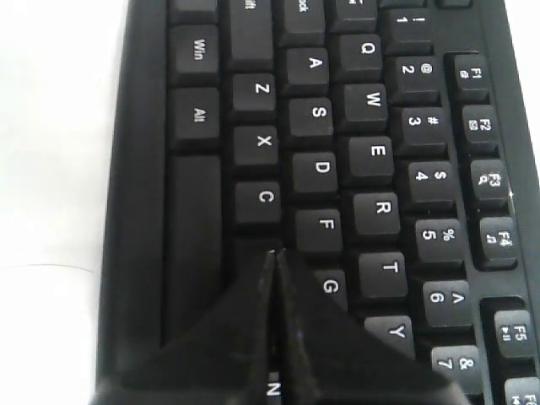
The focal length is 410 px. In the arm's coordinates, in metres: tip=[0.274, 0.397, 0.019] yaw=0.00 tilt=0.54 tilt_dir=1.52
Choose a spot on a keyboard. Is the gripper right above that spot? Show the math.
Keyboard: at (371, 151)
Spot straight below the gripper: (273, 300)
Offset right in the picture ≈ 0.031 m
Offset up in the picture ≈ 0.048 m
Picture right, in the arm's axes = (cos(yaw), sin(yaw)) = (cos(0.00), sin(0.00)) = (1.000, 0.000)
Picture up, in the arm's axes = (-sin(yaw), cos(yaw)) = (0.000, 1.000)
Move = offset right · picture right + offset up · picture up = 0.031 · (1.000, 0.000) + 0.048 · (0.000, 1.000) = (0.031, 0.048) m
New position = tip + move = (0.274, 0.397) + (0.031, 0.048) = (0.305, 0.445) m
Distance to move = √(0.031² + 0.048²) = 0.057 m
Lined up (within 0.02 m)? 0.057 ≥ 0.02, so no
